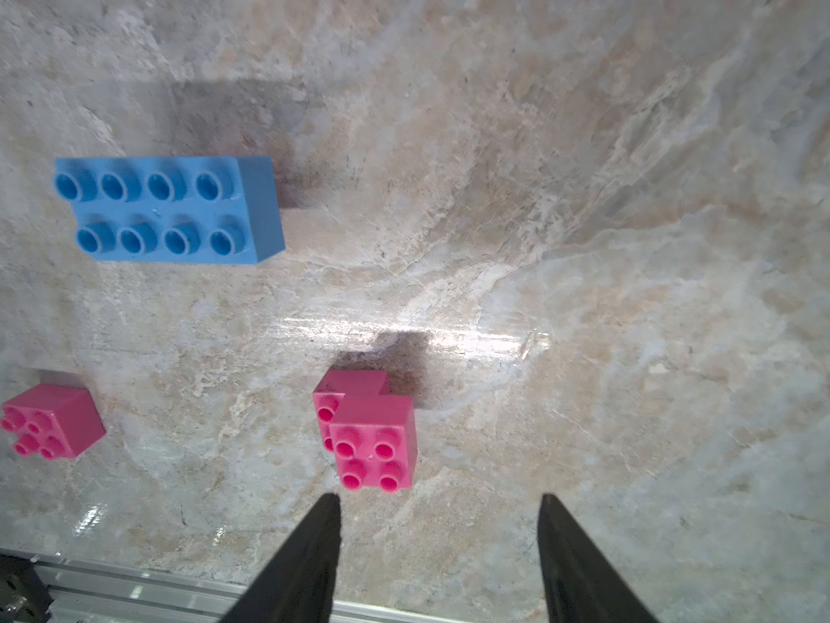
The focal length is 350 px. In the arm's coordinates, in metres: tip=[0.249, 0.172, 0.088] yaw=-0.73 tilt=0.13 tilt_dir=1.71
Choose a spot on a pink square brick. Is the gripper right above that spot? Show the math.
Pink square brick: at (51, 415)
Going straight down, the gripper lands at: (464, 361)
Offset right in the image: about -0.217 m
Offset up in the image: about -0.035 m
Image right, in the arm's axes = (cos(yaw), sin(yaw)) = (cos(-0.73), sin(-0.73)) = (0.745, -0.667)
Image up, in the arm's axes = (-sin(yaw), cos(yaw)) = (0.667, 0.745)
Move = offset right * image right + offset up * image up = -0.217 * (0.745, -0.667) + (-0.035) * (0.667, 0.745) = (-0.185, 0.119) m
Target = tip + move = (0.249, 0.172) + (-0.185, 0.119) = (0.064, 0.291) m
Distance to move = sqrt((-0.185)^2 + 0.119^2) = 0.220 m
Lined up (within 0.02 m)? 0.220 >= 0.02, so no
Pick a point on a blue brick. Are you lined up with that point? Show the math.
Blue brick: at (193, 209)
Going straight down, the gripper lands at: (464, 361)
Offset right in the image: about -0.087 m
Offset up in the image: about 0.069 m
Image right, in the arm's axes = (cos(yaw), sin(yaw)) = (cos(-0.73), sin(-0.73)) = (0.745, -0.667)
Image up, in the arm's axes = (-sin(yaw), cos(yaw)) = (0.667, 0.745)
Move = offset right * image right + offset up * image up = -0.087 * (0.745, -0.667) + 0.069 * (0.667, 0.745) = (-0.019, 0.109) m
Target = tip + move = (0.249, 0.172) + (-0.019, 0.109) = (0.230, 0.281) m
Distance to move = sqrt((-0.019)^2 + 0.109^2) = 0.111 m
Lined up (within 0.02 m)? 0.111 >= 0.02, so no
